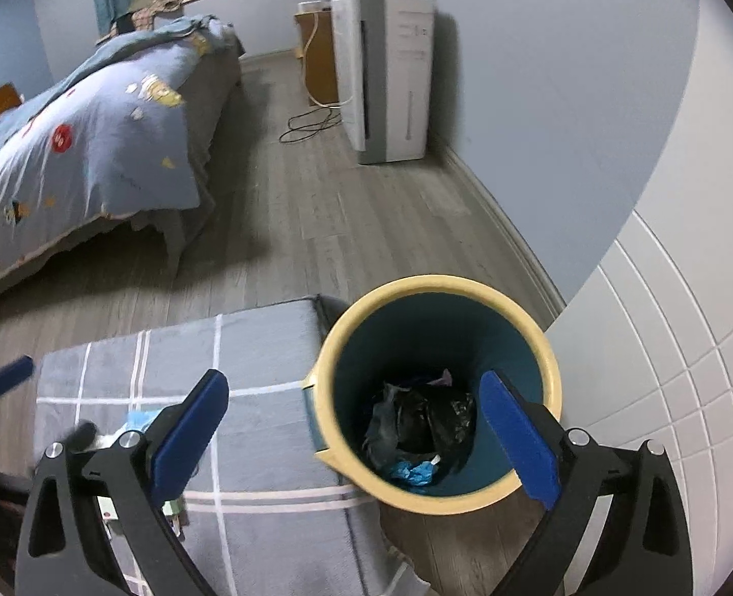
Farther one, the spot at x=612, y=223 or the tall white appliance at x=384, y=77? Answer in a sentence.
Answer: The tall white appliance at x=384, y=77 is the more distant one.
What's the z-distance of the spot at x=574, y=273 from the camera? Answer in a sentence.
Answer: The camera is 0.516 m from the spot at x=574, y=273.
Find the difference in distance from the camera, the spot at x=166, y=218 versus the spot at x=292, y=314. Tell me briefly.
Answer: by 0.273 m
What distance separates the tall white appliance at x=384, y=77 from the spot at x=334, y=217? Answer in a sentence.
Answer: My estimate is 0.443 m.
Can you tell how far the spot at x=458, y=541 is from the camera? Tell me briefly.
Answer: Somewhere near 0.386 m.
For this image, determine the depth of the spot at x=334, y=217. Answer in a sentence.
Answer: The depth is 0.821 m.
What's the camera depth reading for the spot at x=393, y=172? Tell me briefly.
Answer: Approximately 0.942 m.
